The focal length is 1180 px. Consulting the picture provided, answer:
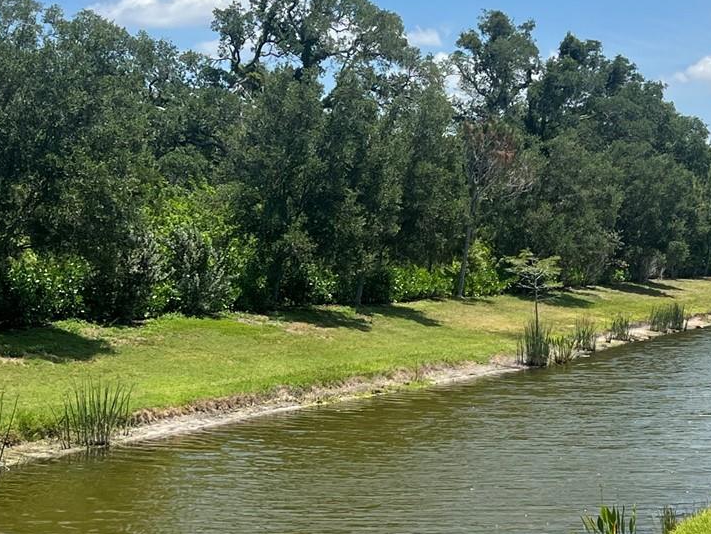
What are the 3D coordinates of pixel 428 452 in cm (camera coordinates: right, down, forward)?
(146, 372, 2354)

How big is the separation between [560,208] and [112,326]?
38228 millimetres

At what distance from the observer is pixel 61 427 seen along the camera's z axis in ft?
79.6

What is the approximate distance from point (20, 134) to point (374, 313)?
64.2 ft

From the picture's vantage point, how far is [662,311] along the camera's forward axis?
5618 cm

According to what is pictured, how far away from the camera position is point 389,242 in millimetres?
53272

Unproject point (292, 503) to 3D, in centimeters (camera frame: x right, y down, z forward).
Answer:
(-100, 377, 1875)

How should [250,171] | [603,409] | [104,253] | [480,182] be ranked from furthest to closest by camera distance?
[480,182]
[250,171]
[104,253]
[603,409]

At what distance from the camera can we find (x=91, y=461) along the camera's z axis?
22.8 m

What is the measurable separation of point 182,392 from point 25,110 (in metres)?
10.0

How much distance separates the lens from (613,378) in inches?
1432

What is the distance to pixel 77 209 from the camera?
113ft

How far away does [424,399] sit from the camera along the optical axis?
32474 millimetres

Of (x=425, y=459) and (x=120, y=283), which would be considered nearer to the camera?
(x=425, y=459)

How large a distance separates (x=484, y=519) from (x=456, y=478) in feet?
11.0

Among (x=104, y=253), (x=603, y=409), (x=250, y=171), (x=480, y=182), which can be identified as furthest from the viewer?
(x=480, y=182)

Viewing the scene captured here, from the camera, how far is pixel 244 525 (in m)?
17.4

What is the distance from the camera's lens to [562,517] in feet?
56.2

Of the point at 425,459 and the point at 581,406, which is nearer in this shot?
the point at 425,459

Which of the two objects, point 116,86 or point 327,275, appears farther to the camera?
point 327,275

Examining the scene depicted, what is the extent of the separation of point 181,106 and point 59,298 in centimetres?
4146

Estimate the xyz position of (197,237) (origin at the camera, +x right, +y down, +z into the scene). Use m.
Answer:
(-5.54, -1.02, 41.98)

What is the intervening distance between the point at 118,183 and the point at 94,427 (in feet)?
39.3
